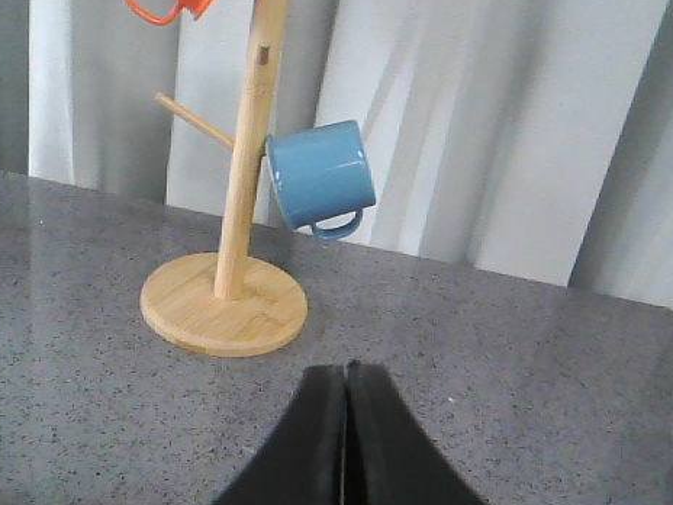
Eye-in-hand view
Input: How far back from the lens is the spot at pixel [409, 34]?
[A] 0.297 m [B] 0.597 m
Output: B
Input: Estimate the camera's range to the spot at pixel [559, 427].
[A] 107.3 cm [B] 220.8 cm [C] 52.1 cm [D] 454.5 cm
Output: C
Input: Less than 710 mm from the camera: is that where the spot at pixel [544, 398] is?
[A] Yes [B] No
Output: A
